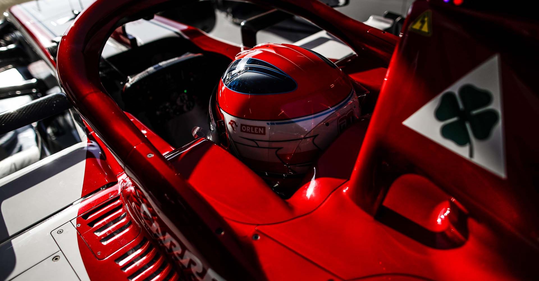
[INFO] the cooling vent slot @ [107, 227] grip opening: 101 mm
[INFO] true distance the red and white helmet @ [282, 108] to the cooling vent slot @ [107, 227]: 410 mm
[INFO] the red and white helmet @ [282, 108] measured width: 246 mm
